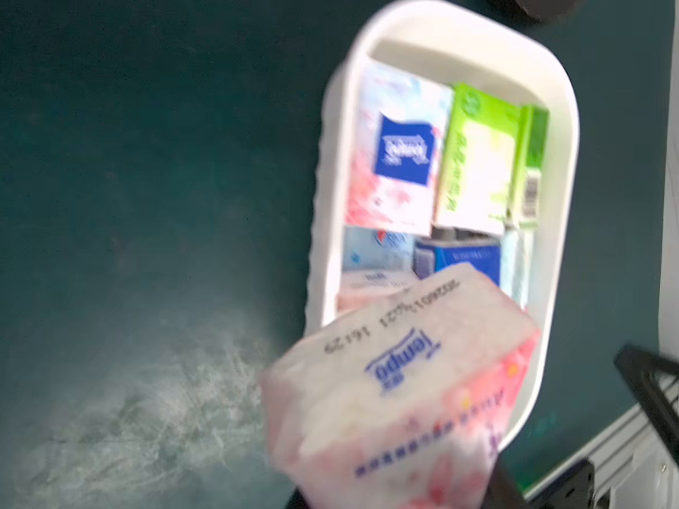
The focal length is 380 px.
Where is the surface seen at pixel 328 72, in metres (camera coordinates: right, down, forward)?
(-0.005, -0.098, 0.220)

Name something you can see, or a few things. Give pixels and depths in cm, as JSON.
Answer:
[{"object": "pink packet", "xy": [400, 393], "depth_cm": 6.2}]

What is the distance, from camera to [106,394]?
21.6 cm

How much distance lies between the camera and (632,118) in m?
0.328

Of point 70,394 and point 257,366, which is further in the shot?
point 257,366

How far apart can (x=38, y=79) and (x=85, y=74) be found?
0.053 ft

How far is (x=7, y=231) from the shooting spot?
19.0cm

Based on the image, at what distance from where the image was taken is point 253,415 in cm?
24.5

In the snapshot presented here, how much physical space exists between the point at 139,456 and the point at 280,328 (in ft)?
0.297

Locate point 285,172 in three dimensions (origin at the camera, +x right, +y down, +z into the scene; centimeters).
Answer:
(-2.8, -4.3, 22.3)

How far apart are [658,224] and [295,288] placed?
414mm

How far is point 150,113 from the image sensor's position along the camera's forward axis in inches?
7.77

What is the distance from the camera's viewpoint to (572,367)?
1.174ft

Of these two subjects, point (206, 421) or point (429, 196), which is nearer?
point (429, 196)

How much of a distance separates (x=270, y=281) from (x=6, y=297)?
0.357 ft

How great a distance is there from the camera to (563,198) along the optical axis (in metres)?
0.226

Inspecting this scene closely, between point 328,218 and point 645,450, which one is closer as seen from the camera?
point 328,218

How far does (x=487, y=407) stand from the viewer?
6.4cm
